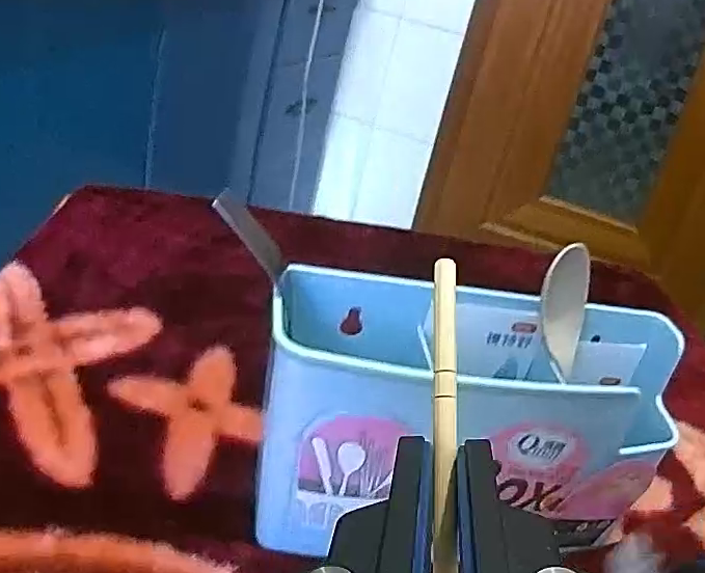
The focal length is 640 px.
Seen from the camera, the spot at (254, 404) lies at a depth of 34.9 cm.
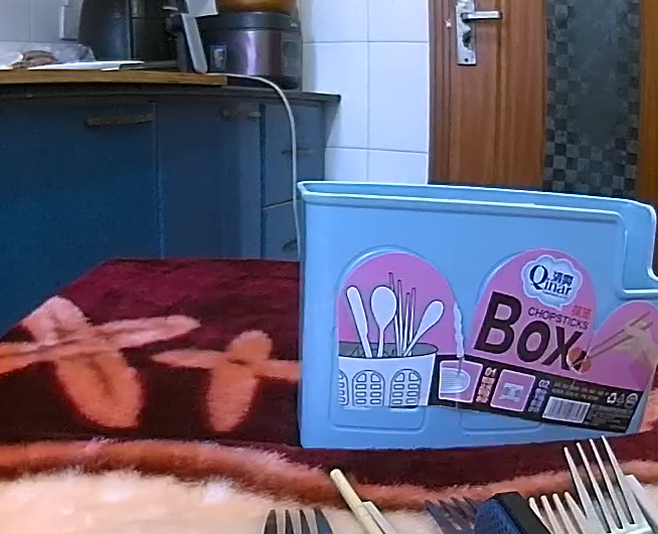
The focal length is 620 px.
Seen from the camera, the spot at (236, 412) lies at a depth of 30.0 cm.
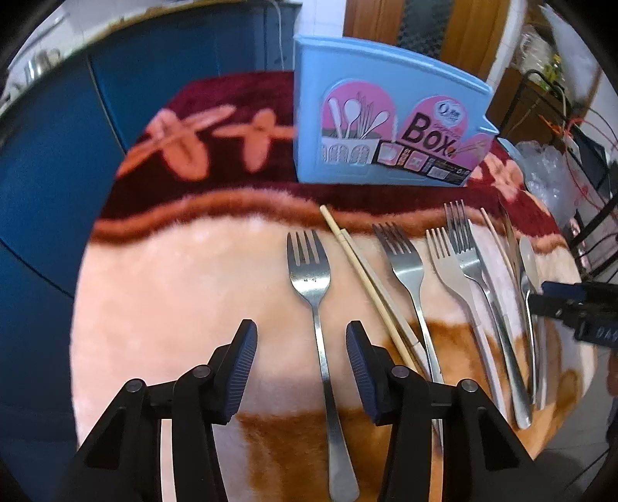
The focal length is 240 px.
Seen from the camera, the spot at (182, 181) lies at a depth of 18.3 cm.
